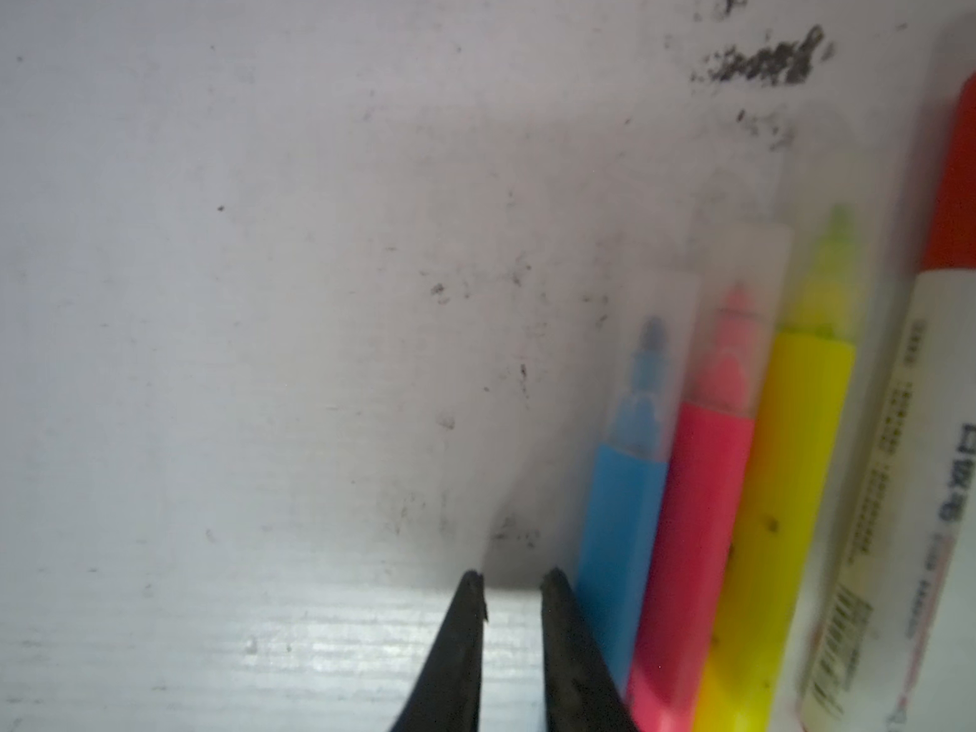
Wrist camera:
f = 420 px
How far should I advance the hand so its fingertips are level with the translucent whitish pen cap seen at x=659, y=301?
A. 7.2 centimetres
B. 2.7 centimetres
C. 4.4 centimetres
D. 1.7 centimetres
Answer: B. 2.7 centimetres
Exercise: find the lateral displacement from the fingertips to the translucent whitish pen cap seen at x=659, y=301.
A. left by 3.4 centimetres
B. right by 3.4 centimetres
Answer: B. right by 3.4 centimetres
